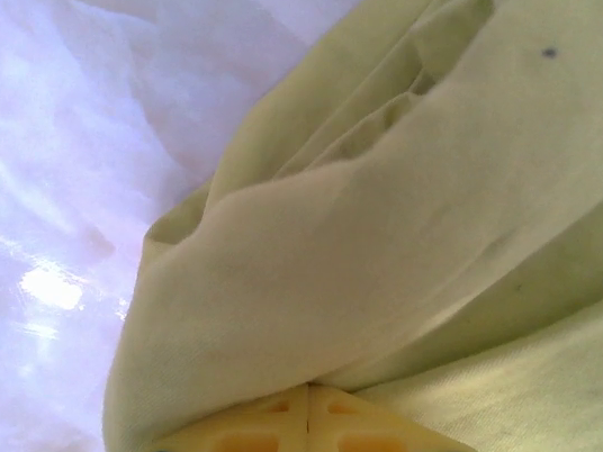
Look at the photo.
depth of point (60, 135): 13.1 cm
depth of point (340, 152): 12.1 cm
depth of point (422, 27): 12.5 cm
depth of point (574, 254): 13.2 cm
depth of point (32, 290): 14.2 cm
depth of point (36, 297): 14.3 cm
